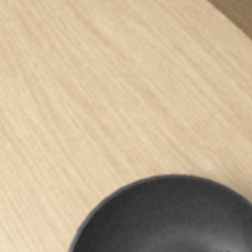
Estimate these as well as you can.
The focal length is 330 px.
more distant of the bowl at <156, 251> / the point at <36, 121> ... The point at <36, 121>
distance camera to the point at <117, 213> ... 244 millimetres
measured depth of the point at <212, 228> ... 248 millimetres
spatial distance the point at <212, 228> to the bowl at <156, 251> ... 49 millimetres
3D dist the point at <36, 121> to the point at <163, 155> ... 126 millimetres
measured depth of the point at <155, 13> ... 377 millimetres
proximity winner the point at <163, 155> vs the point at <6, 62> ... The point at <163, 155>
the point at <66, 201> depth value ... 273 millimetres
